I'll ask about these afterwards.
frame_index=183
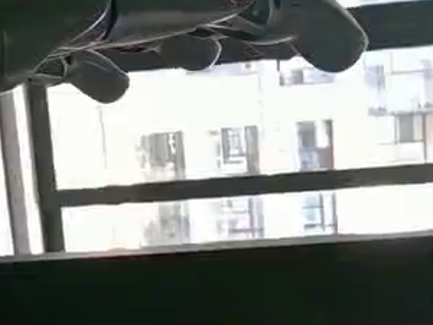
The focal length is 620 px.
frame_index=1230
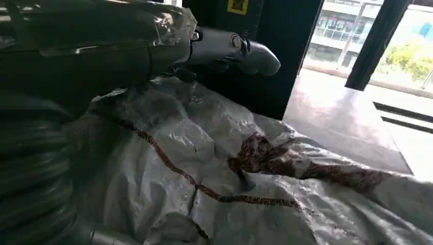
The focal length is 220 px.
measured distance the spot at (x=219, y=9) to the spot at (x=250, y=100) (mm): 107
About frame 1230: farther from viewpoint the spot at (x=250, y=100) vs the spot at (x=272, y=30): spot at (x=250, y=100)
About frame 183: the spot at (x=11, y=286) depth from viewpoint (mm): 387
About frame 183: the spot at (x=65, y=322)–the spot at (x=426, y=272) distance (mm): 223
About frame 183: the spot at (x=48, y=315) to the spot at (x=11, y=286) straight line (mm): 31
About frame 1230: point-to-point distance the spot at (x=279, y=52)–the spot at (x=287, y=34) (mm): 18
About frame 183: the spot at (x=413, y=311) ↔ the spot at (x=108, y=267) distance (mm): 186
